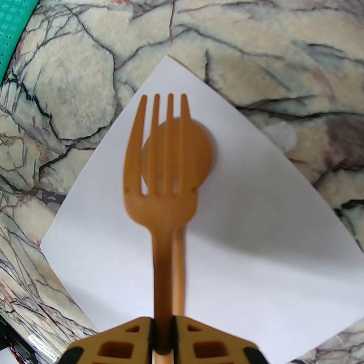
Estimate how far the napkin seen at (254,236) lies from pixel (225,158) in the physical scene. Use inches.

roughly 1.7 in

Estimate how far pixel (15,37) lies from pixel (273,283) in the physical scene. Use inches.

roughly 13.0 in

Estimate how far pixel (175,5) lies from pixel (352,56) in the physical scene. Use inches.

roughly 4.4 in

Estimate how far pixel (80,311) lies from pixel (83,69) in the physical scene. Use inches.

roughly 8.2 in

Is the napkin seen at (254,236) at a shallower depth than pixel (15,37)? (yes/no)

yes

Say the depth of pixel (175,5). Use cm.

Maybe 12.8 cm.

